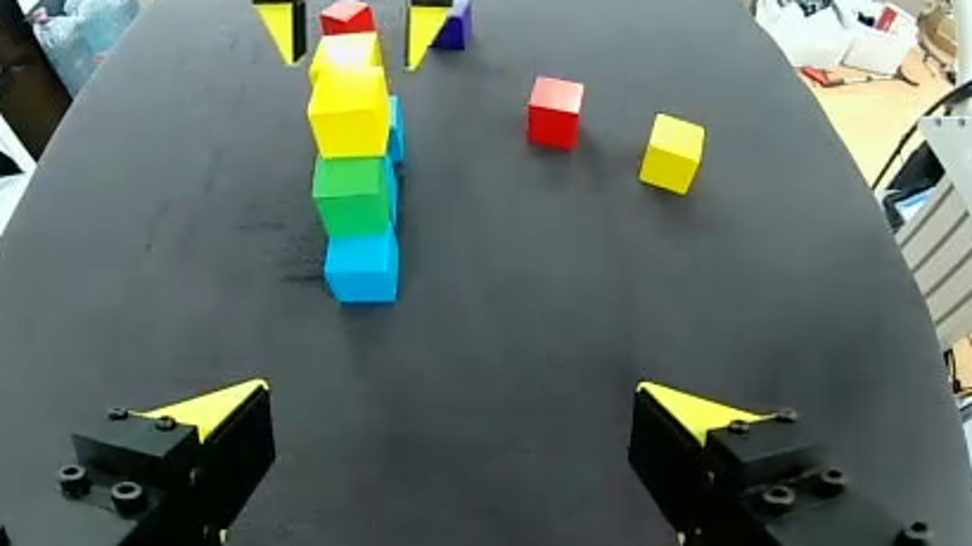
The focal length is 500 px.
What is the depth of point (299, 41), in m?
0.246
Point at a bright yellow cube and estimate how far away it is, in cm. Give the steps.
Location: (340, 53)
Opposite edges: (313, 61), (377, 44)
Size in the image = sqrt((377 - 313)^2 + (61 - 44)^2) = 66 px
Actual size: about 3.3 cm
Distance from the camera = focal length * actual size / size in the image = 500 * 3.3 / 66 = 25.0 cm
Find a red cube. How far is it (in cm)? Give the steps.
Location: (555, 100)
Opposite edges: (550, 145), (558, 79)
Size in the image = sqrt((558 - 550)^2 + (145 - 79)^2) = 66 px
Actual size: about 4.2 cm
Distance from the camera = focal length * actual size / size in the image = 500 * 4.2 / 66 = 31.8 cm
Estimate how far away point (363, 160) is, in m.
0.225
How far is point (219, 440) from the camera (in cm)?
8.2
